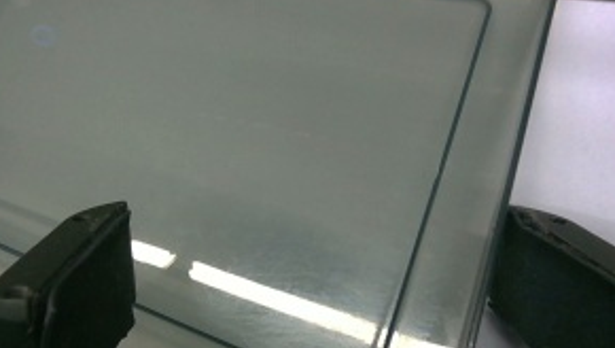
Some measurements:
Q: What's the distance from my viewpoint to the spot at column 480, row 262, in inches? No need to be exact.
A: 3 inches.
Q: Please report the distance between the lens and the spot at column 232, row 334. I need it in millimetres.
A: 93 millimetres.
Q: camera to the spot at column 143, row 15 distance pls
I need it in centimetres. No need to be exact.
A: 15 centimetres.
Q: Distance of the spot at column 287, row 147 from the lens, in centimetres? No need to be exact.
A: 12 centimetres.
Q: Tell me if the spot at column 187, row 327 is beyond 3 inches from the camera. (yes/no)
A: Yes.
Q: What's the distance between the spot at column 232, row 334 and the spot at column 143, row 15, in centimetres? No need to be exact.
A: 11 centimetres.
